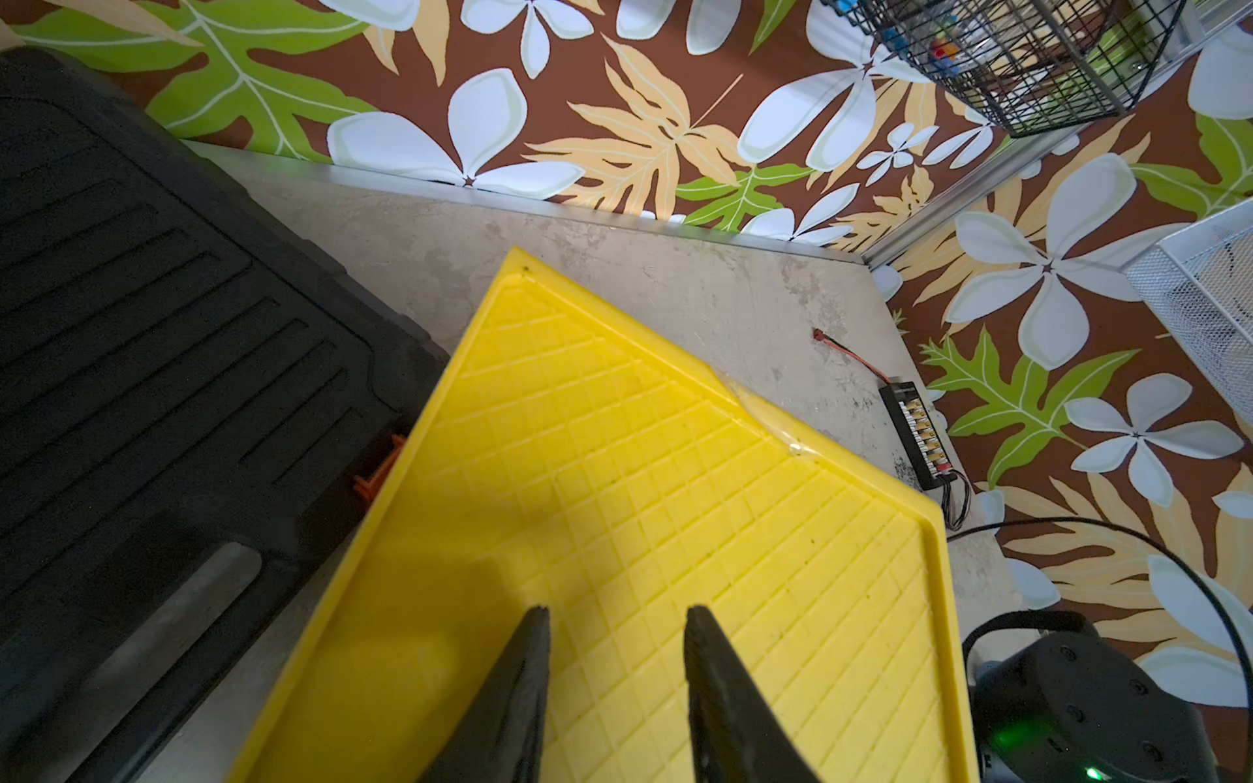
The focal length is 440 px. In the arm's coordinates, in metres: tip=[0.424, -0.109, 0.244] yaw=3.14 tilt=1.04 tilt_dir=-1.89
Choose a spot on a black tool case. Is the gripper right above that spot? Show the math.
Black tool case: pixel (211, 379)
Spot straight below the gripper: (568, 633)
Gap right in the picture ~ -0.137 m
Gap up in the picture ~ 0.098 m
Picture right, in the arm's axes = (cos(yaw), sin(yaw)) = (cos(3.14), sin(3.14)) = (-1.000, 0.002)
Picture up, in the arm's axes = (-sin(yaw), cos(yaw)) = (-0.002, -1.000)
Move = gap right * picture right + gap up * picture up = -0.137 * (-1.000, 0.002) + 0.098 * (-0.002, -1.000) = (0.137, -0.098) m
Target = tip + move = (0.424, -0.109) + (0.137, -0.098) = (0.561, -0.207) m
Distance to move = sqrt(0.137**2 + (-0.098)**2) = 0.168 m
Lined up (within 0.02 m)? 0.168 >= 0.02, so no
